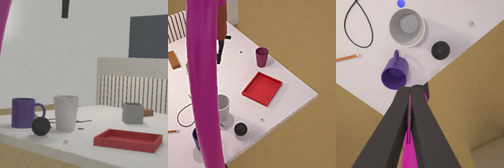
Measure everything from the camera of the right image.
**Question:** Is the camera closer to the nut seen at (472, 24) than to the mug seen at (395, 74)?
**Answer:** Yep.

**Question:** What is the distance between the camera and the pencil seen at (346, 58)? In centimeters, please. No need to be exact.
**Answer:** 44 centimeters.

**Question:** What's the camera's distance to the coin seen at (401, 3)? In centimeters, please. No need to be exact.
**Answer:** 37 centimeters.

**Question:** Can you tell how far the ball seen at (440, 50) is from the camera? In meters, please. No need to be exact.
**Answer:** 0.39 meters.

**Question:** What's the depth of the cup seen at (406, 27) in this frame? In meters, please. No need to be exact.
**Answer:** 0.40 meters.

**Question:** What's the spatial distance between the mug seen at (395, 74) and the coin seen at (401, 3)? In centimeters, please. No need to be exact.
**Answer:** 23 centimeters.

